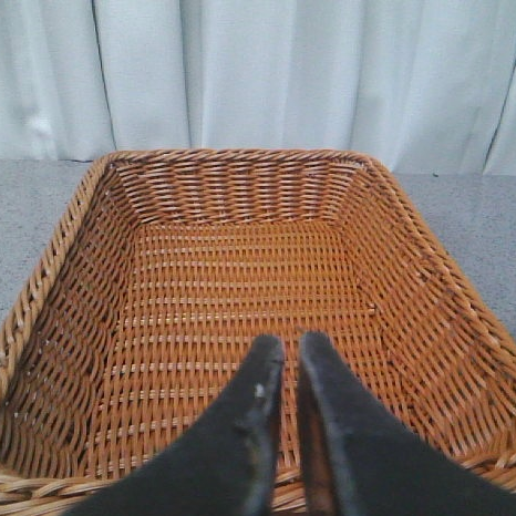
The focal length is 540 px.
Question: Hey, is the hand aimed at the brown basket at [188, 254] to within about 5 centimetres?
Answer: No

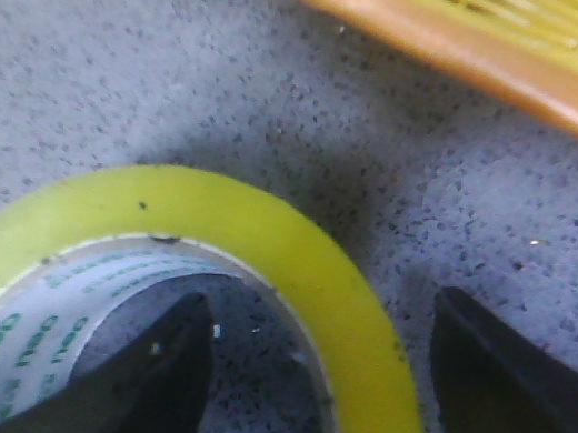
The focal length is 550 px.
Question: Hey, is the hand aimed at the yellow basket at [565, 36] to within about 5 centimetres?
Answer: No

